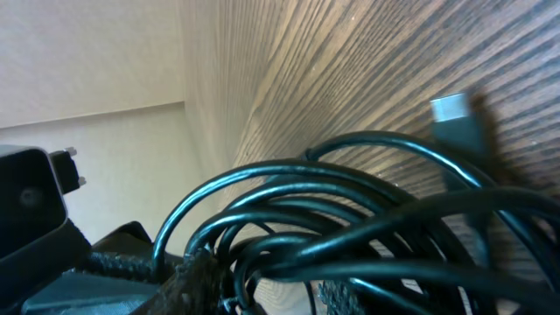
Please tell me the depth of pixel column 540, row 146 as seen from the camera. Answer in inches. Looks like 2.8 inches.
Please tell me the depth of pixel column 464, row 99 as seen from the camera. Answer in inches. Looks like 3.3 inches.
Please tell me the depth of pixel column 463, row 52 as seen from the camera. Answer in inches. Looks like 3.2 inches.
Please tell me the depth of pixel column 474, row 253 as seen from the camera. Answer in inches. Looks like 3.8 inches.
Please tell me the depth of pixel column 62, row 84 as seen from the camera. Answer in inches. Looks like 27.2 inches.
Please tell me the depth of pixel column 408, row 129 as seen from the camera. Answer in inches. Looks like 4.2 inches.
